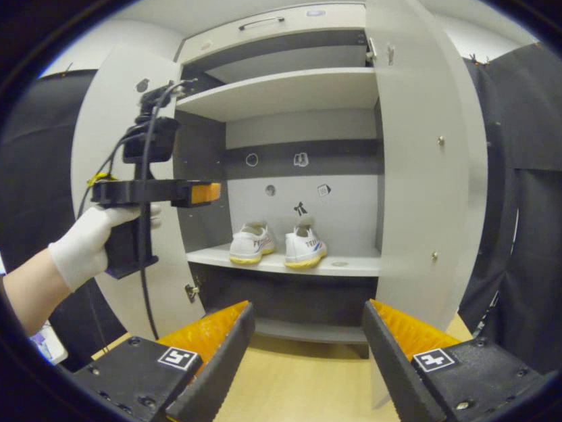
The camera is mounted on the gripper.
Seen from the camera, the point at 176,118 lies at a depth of 45.6 centimetres.
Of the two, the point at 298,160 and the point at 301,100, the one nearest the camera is the point at 301,100.
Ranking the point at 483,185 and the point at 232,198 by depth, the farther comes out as the point at 232,198.
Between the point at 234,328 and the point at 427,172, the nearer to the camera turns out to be the point at 234,328.
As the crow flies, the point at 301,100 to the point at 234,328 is 56.0 centimetres.
